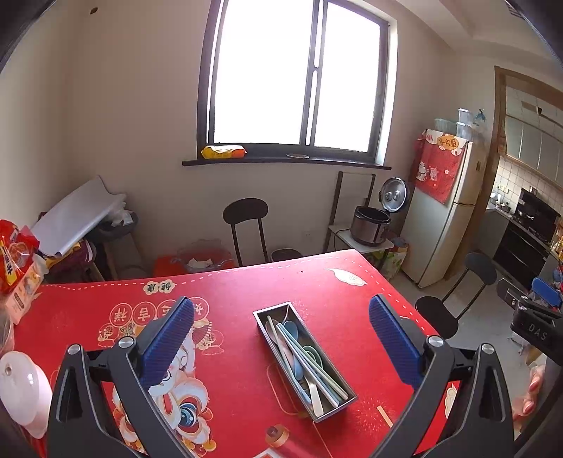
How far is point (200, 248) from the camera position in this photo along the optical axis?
1.336 metres

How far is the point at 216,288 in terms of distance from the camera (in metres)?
0.582

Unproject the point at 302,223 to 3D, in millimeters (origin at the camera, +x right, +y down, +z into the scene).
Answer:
(168, -81, 1574)

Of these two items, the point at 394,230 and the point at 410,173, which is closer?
the point at 410,173

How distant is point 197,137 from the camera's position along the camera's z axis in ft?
3.577

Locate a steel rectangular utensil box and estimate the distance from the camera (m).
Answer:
(343, 405), 0.284 m

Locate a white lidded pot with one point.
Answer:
[21, 384]

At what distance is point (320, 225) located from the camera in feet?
5.405

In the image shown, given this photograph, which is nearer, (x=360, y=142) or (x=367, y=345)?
(x=367, y=345)

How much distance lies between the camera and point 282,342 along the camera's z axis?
1.417 feet

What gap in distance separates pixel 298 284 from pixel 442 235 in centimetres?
149.3

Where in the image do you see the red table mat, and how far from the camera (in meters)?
(246,282), 0.616 meters

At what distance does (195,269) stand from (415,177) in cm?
188.3

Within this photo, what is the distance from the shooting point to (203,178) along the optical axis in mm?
1159

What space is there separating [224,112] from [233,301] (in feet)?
3.623

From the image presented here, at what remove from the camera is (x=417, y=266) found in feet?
5.473

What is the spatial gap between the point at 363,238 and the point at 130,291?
1363mm

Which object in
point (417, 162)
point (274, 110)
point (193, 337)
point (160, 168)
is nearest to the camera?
point (193, 337)

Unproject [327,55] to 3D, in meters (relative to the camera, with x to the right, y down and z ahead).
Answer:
(0.336, -1.262, 1.110)

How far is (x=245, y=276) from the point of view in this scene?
635 mm
